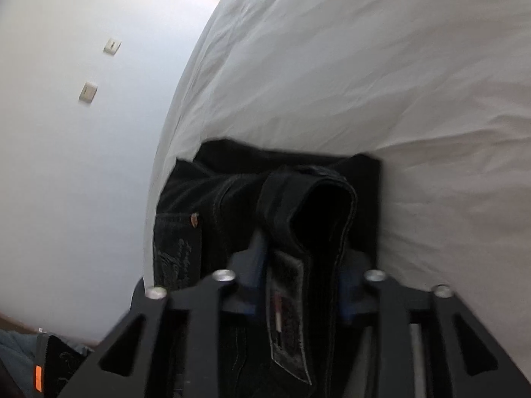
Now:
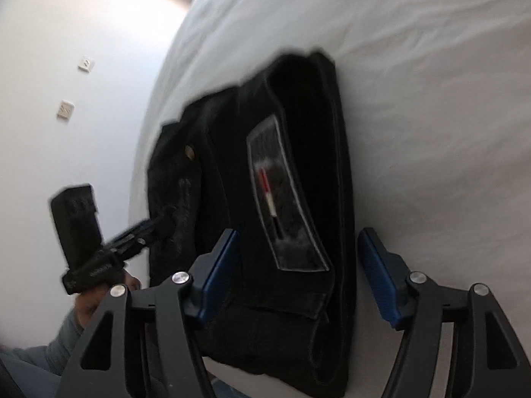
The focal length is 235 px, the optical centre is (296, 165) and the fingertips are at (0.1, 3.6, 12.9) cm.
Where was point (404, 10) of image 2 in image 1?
[478, 99]
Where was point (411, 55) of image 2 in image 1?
[476, 184]
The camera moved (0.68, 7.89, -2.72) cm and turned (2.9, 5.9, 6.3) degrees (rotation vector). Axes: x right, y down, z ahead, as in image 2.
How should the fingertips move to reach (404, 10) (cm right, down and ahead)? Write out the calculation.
Match in image 1: (478, 99)
Lens distortion: too large to triangulate
Depth ≈ 14.3 cm
Right of the camera ≈ 8.6 cm
Down from the camera ≈ -12.4 cm
Offset = (right, down, depth) - fingertips = (8.6, -12.4, 14.3) - (0.1, 3.6, 12.9) = (8.5, -16.0, 1.4) cm
If I closed now, would that point be between the fingertips? no
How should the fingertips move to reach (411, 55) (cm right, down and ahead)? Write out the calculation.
Match in image 1: (476, 184)
Lens distortion: too large to triangulate
Depth ≈ 13.2 cm
Right of the camera ≈ 7.8 cm
Down from the camera ≈ -7.4 cm
Offset = (right, down, depth) - fingertips = (7.8, -7.4, 13.2) - (0.1, 3.6, 12.9) = (7.7, -11.0, 0.3) cm
If I closed now, would that point be between the fingertips? no
